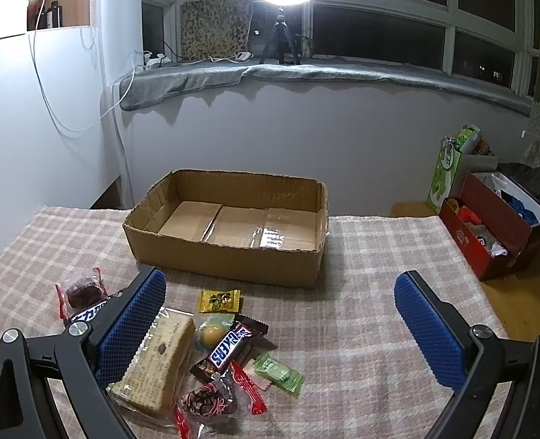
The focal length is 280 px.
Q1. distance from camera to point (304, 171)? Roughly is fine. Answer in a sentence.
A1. The estimated depth of point (304, 171) from the camera is 0.86 m.

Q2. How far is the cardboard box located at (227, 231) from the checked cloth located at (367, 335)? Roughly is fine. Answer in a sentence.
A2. The Euclidean distance from the cardboard box located at (227, 231) to the checked cloth located at (367, 335) measures 0.25 m.

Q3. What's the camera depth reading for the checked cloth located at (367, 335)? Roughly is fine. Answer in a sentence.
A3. In camera coordinates, the checked cloth located at (367, 335) has a depth of 0.27 m.

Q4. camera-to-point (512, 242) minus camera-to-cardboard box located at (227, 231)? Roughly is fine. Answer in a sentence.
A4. The depth of point (512, 242) exceeds that of the cardboard box located at (227, 231) by 0.12 m.

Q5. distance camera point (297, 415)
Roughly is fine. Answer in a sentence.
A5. From the viewpoint of this photo, point (297, 415) is 0.20 m away.

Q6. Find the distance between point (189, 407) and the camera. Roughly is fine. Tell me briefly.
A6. Point (189, 407) sits 0.19 m from the camera.

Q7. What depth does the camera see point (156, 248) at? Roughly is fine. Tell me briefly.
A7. Point (156, 248) is at a depth of 0.33 m.

